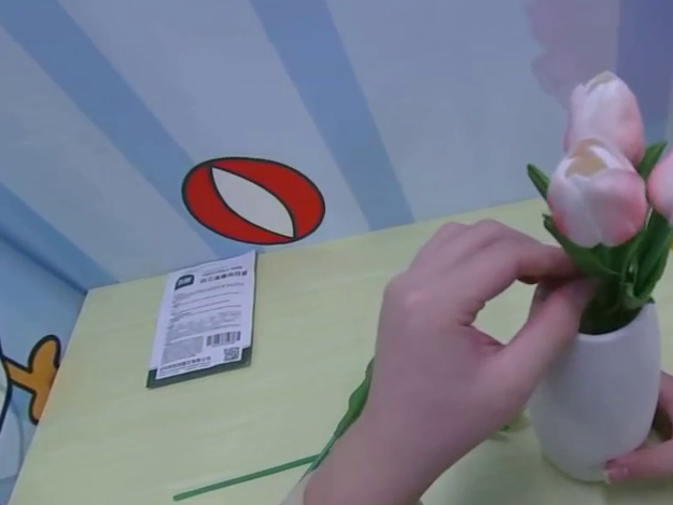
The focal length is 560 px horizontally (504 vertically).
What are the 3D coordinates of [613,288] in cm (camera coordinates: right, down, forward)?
(12.5, 1.7, 23.5)

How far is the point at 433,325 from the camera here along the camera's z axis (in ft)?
0.73

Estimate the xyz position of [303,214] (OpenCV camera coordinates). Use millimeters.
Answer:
(-34, -46, 655)

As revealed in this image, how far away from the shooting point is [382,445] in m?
0.24

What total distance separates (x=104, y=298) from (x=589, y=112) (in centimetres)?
66.5

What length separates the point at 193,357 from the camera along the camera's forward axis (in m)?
0.62

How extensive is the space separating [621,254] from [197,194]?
19.39 inches

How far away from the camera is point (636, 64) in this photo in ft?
1.55

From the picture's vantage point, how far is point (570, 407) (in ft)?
0.93

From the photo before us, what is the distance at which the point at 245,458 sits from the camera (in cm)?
52.1

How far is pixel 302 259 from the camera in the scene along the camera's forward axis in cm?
67.5

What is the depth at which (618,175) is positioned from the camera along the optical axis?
17.3 cm

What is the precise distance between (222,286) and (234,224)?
0.08m

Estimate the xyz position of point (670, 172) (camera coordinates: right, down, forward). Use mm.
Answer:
(119, -33, 183)

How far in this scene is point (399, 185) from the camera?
24.44 inches
